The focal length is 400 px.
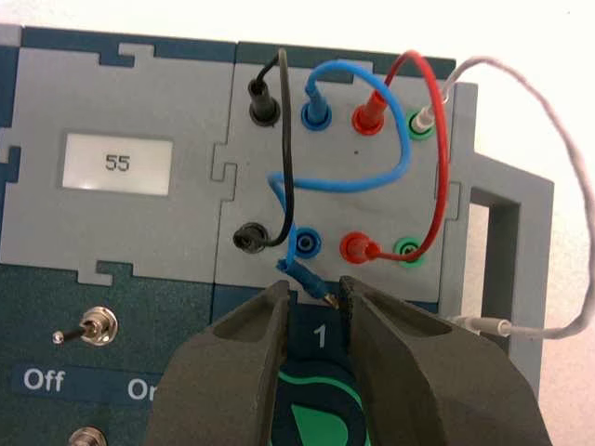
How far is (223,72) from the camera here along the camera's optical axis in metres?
0.178

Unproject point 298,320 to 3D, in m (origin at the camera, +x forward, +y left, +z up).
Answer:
(0.175, -0.001, -0.043)

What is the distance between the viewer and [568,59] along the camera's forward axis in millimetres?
264

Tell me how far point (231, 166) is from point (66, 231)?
0.264ft

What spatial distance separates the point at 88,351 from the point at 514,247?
196 millimetres

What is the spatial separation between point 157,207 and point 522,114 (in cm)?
23.9

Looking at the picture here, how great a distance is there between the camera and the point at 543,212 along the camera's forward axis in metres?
0.175

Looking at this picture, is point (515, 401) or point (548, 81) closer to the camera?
point (515, 401)

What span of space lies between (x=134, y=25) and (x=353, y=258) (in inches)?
8.78

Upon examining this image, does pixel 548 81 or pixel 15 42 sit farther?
pixel 548 81

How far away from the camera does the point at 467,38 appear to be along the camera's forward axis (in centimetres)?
26.4

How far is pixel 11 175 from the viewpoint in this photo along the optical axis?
7.00 inches

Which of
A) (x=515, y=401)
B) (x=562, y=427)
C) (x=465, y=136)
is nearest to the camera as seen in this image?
(x=515, y=401)

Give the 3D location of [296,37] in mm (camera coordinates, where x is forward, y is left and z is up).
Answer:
(265, 1, 125)

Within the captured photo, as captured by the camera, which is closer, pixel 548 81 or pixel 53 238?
pixel 53 238

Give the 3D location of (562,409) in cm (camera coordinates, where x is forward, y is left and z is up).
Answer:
(26.0, -17.4, -12.3)

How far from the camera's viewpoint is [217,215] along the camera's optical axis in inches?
6.97

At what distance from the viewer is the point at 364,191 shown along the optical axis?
6.95 inches

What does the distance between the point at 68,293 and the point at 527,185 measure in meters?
0.211

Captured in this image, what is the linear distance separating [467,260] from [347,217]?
0.412 ft

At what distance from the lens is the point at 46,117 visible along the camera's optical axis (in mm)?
178

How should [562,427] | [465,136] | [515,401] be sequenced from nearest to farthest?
1. [515,401]
2. [465,136]
3. [562,427]

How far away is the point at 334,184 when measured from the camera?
176 millimetres
